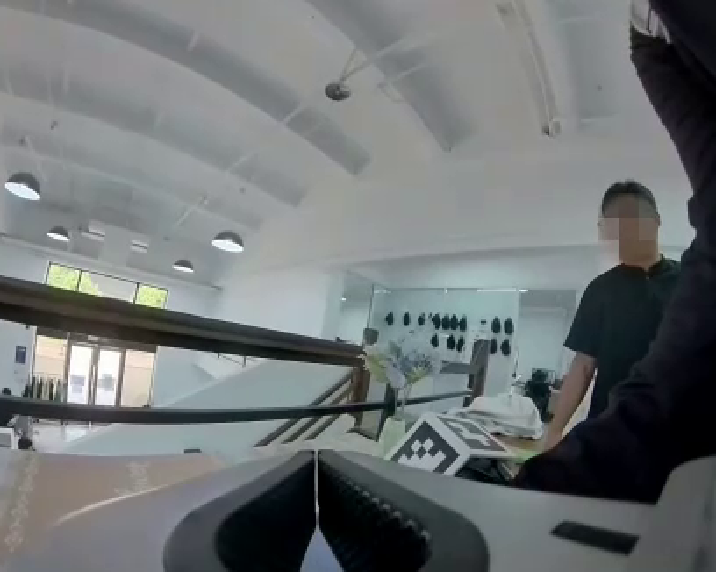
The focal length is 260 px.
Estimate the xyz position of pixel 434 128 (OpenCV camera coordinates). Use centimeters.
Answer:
(90.5, -180.2, 289.4)

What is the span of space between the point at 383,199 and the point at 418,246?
37.89 inches

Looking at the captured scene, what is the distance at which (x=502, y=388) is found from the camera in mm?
3775

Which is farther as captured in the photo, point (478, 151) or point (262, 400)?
point (478, 151)

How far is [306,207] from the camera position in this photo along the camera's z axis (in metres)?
4.791

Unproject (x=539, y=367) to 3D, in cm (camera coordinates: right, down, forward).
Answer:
(331.9, 135.8, 429.7)

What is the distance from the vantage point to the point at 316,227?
445.3 centimetres

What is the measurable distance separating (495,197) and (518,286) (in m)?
1.999

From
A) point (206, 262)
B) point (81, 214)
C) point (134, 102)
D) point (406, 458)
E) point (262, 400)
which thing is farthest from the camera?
point (206, 262)

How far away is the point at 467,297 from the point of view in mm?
4530

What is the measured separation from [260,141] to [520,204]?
3.437m

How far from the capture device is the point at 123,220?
4.570 meters

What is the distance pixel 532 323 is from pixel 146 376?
9.419 m

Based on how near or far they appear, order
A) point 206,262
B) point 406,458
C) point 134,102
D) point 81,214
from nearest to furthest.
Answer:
1. point 406,458
2. point 134,102
3. point 81,214
4. point 206,262

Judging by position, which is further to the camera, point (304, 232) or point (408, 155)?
point (304, 232)

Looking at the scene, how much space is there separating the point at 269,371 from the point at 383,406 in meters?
1.537

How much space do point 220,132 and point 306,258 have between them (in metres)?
2.376

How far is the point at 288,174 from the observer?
14.257 ft

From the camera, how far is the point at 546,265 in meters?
3.174

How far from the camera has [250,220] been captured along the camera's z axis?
18.011 ft

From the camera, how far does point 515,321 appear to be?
3964mm

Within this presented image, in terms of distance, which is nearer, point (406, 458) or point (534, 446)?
point (406, 458)

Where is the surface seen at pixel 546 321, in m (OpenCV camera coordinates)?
(3.438, 0.556, 4.413)
